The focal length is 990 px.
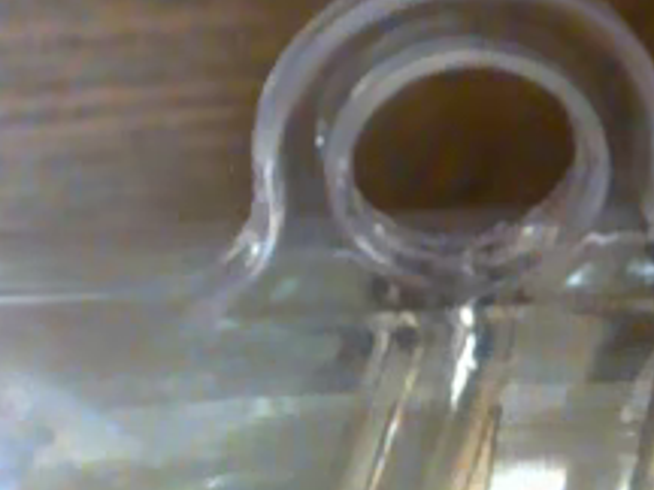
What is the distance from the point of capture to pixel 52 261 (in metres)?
0.083

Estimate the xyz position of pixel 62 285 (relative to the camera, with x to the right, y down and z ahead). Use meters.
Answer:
(-0.021, 0.003, 0.084)

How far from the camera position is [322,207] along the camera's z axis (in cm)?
7.6

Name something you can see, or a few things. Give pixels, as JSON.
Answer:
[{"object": "clear blister pack", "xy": [443, 415]}]

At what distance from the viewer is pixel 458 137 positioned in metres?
0.072

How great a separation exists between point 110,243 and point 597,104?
0.131ft

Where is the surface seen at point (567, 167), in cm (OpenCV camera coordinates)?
(1.8, -0.6, 7.2)

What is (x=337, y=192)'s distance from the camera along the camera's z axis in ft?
0.246

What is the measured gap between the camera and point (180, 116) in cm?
7.5

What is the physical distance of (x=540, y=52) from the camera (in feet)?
0.220

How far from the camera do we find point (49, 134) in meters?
0.078

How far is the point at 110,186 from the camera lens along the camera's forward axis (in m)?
0.079

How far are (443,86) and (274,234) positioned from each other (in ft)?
0.059
